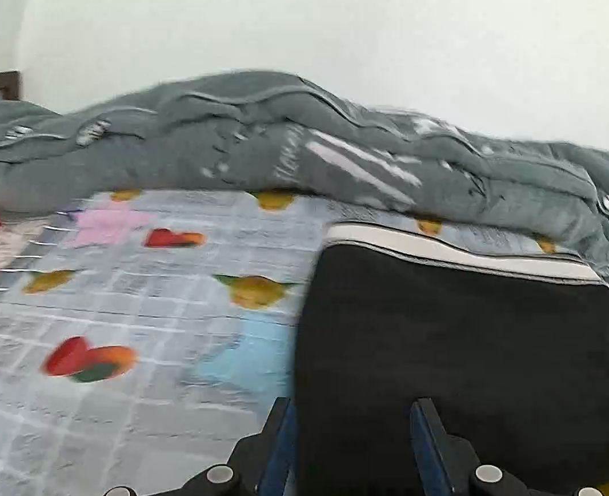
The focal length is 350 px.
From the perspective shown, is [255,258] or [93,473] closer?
[93,473]

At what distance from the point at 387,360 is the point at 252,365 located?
93 mm

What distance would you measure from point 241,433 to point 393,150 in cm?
47.0

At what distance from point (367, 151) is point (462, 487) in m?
0.50

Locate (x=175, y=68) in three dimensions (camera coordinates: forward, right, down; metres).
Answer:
(0.745, -0.324, -0.451)

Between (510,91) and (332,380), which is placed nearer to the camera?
(332,380)

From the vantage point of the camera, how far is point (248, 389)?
0.21 m

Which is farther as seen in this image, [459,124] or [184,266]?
[459,124]

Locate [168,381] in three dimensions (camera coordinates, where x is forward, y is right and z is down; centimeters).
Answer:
(21.0, -9.3, 8.4)

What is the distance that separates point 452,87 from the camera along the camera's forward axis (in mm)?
734

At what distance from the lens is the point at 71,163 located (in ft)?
1.65

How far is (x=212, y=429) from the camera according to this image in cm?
17.7

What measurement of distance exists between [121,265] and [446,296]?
330mm

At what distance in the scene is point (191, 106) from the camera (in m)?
0.55

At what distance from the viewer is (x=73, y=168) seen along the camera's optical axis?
503mm

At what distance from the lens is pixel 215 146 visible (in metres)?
0.55

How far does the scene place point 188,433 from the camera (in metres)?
0.17

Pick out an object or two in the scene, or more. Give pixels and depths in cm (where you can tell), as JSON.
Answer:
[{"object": "grey quilt", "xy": [302, 150], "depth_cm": 50.8}, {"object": "black pants", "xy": [473, 367]}, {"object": "bed", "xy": [73, 321], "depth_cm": 25.8}]
